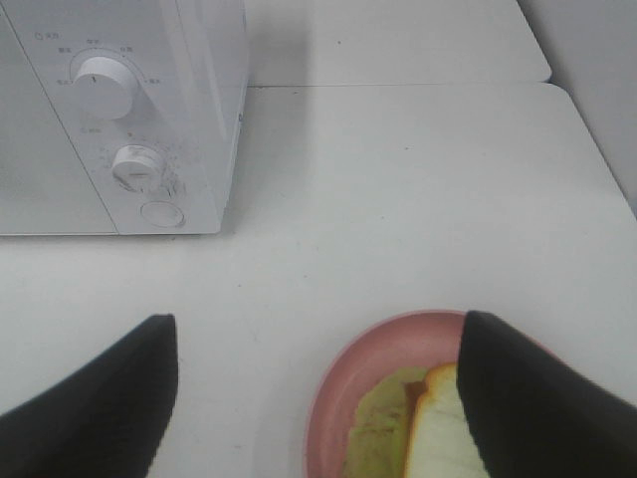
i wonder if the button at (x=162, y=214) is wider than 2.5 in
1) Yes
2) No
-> 2
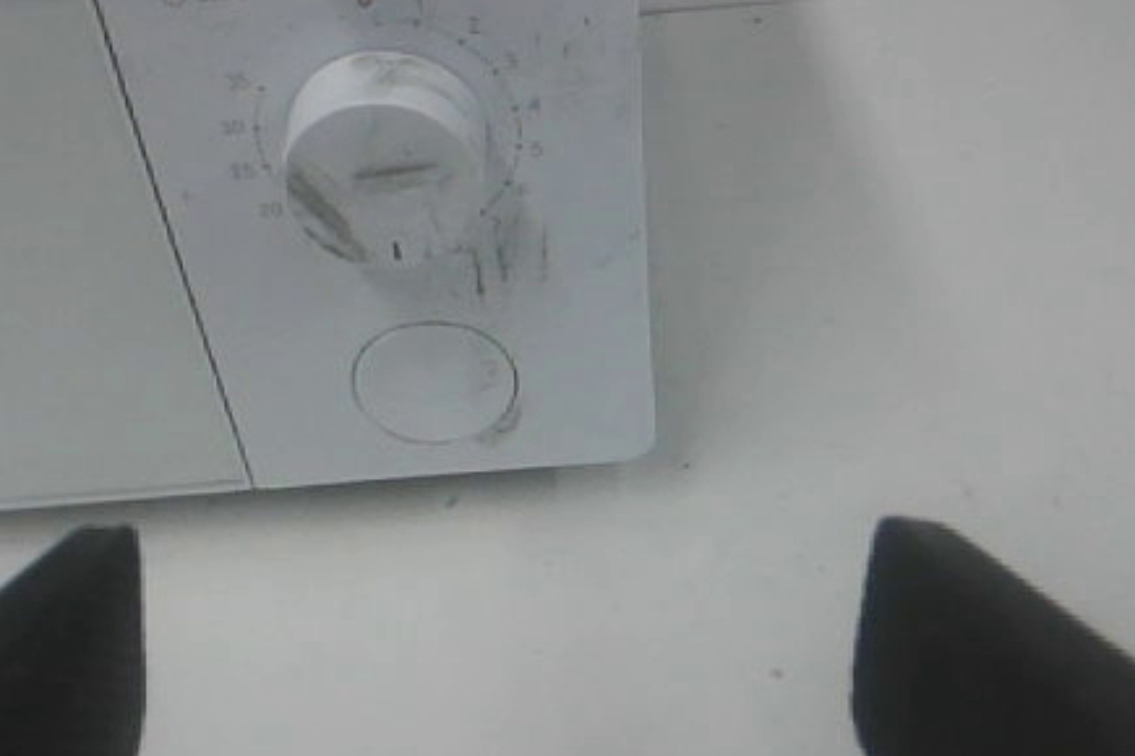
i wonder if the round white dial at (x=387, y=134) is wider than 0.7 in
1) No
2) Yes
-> 2
